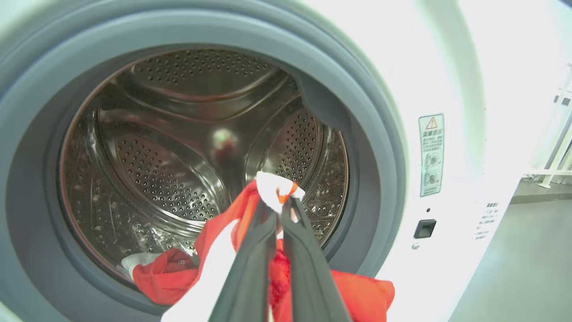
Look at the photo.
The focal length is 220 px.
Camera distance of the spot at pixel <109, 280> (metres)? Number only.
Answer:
0.207
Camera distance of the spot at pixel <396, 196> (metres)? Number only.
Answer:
0.173
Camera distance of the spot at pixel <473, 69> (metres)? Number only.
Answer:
0.142
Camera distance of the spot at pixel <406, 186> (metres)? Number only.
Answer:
0.176
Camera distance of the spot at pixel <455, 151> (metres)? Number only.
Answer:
0.174
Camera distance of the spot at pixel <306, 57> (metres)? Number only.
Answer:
0.118
